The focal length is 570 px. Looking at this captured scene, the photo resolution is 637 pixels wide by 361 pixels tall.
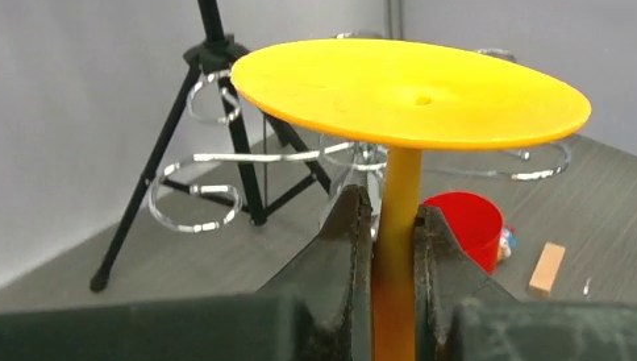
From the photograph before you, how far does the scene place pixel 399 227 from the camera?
117mm

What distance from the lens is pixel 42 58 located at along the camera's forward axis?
713 millimetres

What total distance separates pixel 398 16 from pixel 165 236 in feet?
1.950

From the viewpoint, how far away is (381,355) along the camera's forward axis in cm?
11.7

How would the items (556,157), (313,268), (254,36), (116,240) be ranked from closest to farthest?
(313,268)
(116,240)
(556,157)
(254,36)

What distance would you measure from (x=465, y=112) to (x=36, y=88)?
716mm

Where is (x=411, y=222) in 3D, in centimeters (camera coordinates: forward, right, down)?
(11.8, 2.0, 0.9)

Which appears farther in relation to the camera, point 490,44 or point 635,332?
point 490,44

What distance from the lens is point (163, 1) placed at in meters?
0.781

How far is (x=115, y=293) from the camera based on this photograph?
28.75 inches

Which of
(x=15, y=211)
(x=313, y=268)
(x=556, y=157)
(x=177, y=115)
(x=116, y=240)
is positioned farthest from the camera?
(x=556, y=157)

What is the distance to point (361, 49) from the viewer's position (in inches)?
5.37

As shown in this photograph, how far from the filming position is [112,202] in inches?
33.33

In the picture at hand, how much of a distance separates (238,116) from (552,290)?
1.349 ft

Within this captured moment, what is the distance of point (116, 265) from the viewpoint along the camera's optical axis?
2.519ft

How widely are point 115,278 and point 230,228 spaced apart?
14.8 centimetres

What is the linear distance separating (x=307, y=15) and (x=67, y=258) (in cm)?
50.4

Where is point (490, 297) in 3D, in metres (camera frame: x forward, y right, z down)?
(0.082, 0.025, 0.017)

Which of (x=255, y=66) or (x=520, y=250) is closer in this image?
(x=255, y=66)

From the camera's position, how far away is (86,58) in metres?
0.745

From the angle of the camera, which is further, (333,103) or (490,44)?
(490,44)

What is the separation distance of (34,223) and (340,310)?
0.793 m

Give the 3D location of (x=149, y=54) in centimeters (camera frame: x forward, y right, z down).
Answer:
(79.8, -22.2, -17.0)
